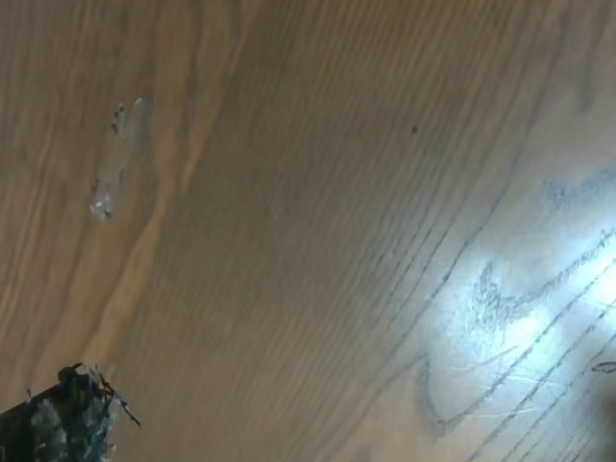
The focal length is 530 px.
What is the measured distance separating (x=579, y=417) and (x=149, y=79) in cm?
33.5

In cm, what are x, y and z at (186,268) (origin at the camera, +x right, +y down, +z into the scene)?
(-7.5, 2.4, 33.8)

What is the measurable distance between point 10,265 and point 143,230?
0.100 m

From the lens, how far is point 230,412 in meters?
0.371

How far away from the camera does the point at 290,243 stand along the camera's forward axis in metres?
0.319

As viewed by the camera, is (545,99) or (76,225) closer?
(545,99)

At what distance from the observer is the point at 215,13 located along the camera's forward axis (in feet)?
0.929

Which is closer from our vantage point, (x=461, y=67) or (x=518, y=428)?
(x=461, y=67)

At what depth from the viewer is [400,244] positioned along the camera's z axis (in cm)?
30.7

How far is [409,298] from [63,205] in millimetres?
222

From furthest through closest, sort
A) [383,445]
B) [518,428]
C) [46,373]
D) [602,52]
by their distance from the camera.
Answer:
1. [46,373]
2. [383,445]
3. [518,428]
4. [602,52]

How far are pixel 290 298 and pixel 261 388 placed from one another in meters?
0.073

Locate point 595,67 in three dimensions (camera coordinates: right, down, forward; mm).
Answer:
(148, -84, 256)

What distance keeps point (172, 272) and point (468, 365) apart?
0.197 metres

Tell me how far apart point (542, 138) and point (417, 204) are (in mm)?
76

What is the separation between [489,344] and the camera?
1.043 ft

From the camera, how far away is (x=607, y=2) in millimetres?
245

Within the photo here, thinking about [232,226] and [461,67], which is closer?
[461,67]

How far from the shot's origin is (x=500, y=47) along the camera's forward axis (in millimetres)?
261

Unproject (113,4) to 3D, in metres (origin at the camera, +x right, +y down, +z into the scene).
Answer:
(-0.104, -0.123, 0.292)

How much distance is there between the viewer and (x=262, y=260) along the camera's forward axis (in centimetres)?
32.7

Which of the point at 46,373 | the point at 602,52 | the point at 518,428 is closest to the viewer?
the point at 602,52

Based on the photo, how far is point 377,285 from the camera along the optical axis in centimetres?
31.8
